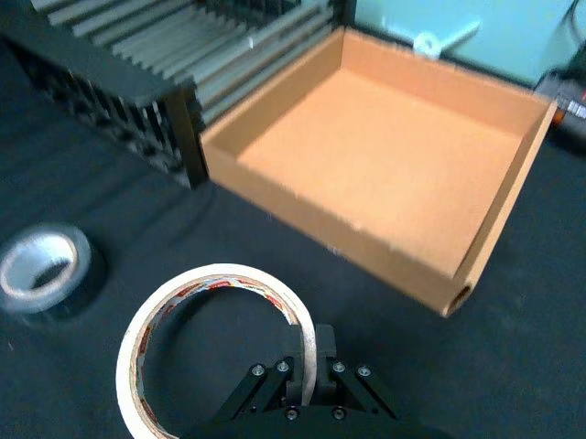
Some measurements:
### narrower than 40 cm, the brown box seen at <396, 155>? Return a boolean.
True

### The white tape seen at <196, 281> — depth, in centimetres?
19.3 cm

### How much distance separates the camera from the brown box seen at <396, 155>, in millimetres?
301 mm

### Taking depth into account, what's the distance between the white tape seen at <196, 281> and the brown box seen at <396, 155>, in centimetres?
19.6 cm

